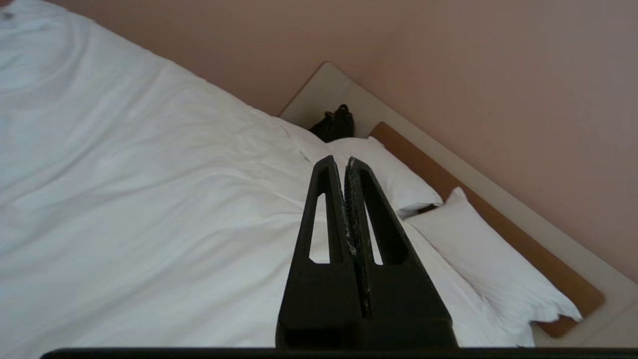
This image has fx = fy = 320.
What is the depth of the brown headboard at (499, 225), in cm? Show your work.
Physical size ≈ 167.9 cm
Opposite edges: (379, 123), (597, 308)
Size in the image = √((597 − 379)² + (308 − 123)²) = 286 px
Distance from the camera = focal length × physical size ÷ size in the image = 320 × 167.9 ÷ 286 = 187.9 cm
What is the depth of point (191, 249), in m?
0.559
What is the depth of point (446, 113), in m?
2.242
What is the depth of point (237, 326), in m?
0.492
